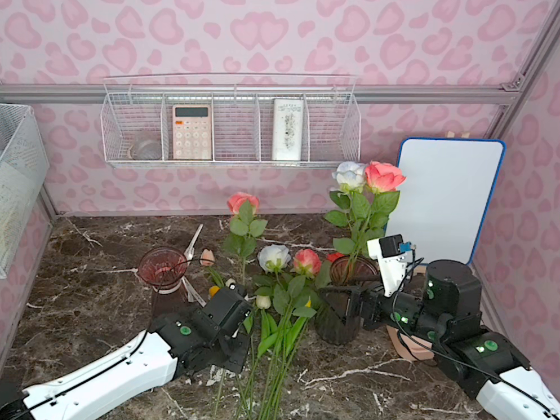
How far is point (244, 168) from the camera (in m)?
1.157
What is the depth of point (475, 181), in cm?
90.8
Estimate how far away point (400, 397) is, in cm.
88.6
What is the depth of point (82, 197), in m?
1.226
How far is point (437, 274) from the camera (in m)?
0.571
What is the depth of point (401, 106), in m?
1.023
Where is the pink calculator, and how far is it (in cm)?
(191, 124), 95.5 cm
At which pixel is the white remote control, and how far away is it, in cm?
(287, 114), 93.7 cm
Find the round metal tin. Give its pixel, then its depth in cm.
(146, 150), 95.0 cm
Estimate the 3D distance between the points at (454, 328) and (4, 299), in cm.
98.4
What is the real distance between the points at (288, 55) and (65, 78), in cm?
50.7
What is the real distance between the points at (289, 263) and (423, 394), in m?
0.417
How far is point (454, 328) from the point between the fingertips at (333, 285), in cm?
21.4
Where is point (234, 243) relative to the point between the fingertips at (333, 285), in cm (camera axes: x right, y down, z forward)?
-17.2, -7.6, 18.5
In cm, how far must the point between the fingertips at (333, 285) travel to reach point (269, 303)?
28.8
